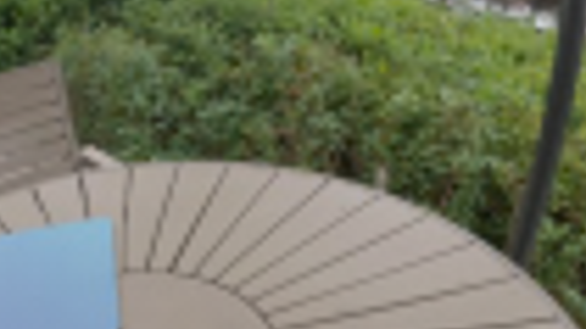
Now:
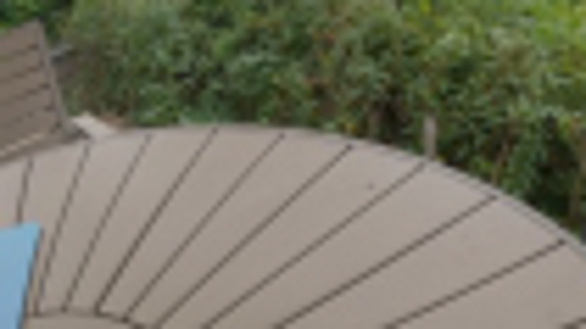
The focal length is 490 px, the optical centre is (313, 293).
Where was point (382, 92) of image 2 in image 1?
[339, 142]
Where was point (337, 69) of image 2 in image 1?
[300, 121]
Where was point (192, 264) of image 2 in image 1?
[233, 246]
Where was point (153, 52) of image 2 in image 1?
[131, 95]
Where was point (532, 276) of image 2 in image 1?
[452, 259]
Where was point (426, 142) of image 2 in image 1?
[378, 189]
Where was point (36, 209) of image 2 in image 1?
[101, 208]
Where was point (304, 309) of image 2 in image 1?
[310, 271]
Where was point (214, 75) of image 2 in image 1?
[186, 120]
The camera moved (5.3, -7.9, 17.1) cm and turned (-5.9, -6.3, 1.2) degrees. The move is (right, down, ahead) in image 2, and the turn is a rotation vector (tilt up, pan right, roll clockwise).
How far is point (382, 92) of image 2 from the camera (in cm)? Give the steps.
In image 1: (339, 142)
Lens distortion: too large to triangulate
Depth by eye ≈ 162.8 cm
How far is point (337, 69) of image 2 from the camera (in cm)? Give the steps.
In image 1: (300, 121)
Lens distortion: too large to triangulate
Depth by eye ≈ 166.8 cm
